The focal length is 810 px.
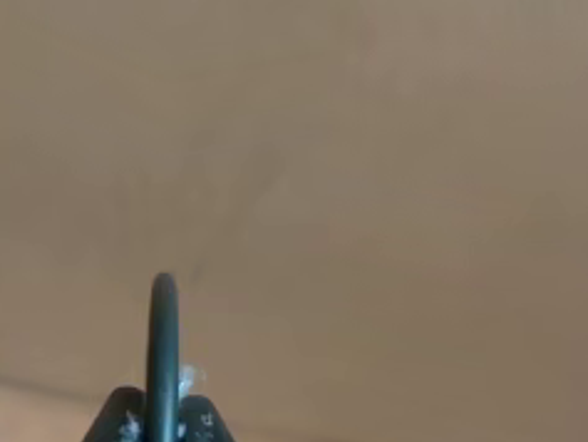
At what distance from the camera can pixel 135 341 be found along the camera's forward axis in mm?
701

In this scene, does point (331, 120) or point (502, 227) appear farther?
point (502, 227)

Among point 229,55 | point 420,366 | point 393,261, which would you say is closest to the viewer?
point 229,55

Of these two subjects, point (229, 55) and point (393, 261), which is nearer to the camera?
point (229, 55)

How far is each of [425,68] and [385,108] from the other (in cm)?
3.9

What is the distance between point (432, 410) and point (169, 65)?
1.722 feet

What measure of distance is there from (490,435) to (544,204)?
35.5 cm

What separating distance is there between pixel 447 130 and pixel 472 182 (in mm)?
64

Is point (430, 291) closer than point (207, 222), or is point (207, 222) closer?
point (207, 222)

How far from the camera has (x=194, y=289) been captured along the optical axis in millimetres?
673

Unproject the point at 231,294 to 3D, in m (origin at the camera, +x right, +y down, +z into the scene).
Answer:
(-0.054, 0.061, 0.688)

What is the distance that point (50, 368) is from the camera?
701 millimetres

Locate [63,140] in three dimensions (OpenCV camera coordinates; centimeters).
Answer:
(-15.8, -5.5, 53.7)

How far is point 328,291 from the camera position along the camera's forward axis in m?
0.714

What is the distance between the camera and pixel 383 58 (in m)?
0.553

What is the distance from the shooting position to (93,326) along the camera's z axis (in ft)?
2.214

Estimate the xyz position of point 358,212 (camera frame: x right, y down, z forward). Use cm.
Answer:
(4.9, -0.8, 65.5)

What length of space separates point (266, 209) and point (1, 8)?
259mm

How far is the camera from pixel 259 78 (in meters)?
0.540

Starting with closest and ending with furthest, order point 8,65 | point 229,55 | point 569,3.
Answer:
1. point 8,65
2. point 229,55
3. point 569,3

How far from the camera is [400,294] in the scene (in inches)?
29.10

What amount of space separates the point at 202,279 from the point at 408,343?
229 millimetres

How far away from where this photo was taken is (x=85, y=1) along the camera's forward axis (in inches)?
18.41
